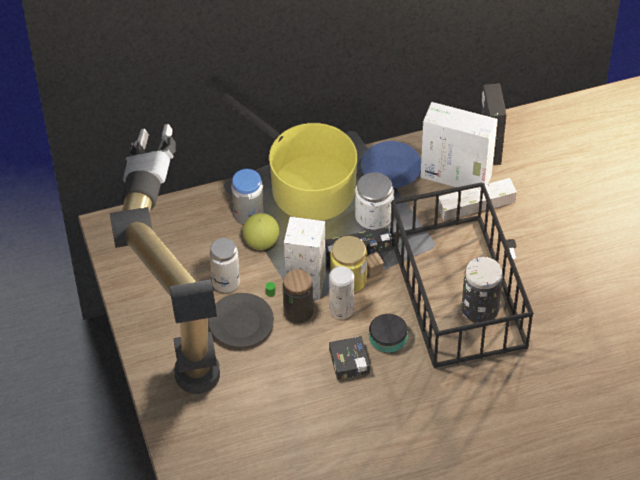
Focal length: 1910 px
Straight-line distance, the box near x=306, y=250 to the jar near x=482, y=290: 0.39 metres.
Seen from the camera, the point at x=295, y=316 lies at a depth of 4.19 metres.
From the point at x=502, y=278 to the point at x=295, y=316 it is 0.46 metres.
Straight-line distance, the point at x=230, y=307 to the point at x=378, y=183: 0.44 metres.
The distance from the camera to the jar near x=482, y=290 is 4.11 metres.
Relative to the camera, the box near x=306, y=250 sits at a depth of 4.11 metres.
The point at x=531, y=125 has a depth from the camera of 4.55 metres.
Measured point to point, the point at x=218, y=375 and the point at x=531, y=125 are 1.02 metres apart.
